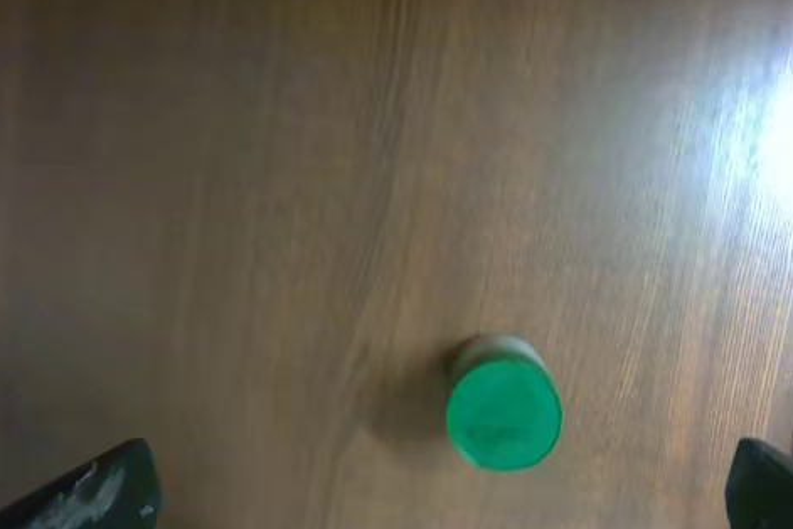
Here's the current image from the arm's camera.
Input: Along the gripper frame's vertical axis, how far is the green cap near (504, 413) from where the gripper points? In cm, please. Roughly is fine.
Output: Move the gripper 13 centimeters down.
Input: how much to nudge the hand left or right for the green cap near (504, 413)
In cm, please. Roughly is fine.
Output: Looks like 3 centimeters right.
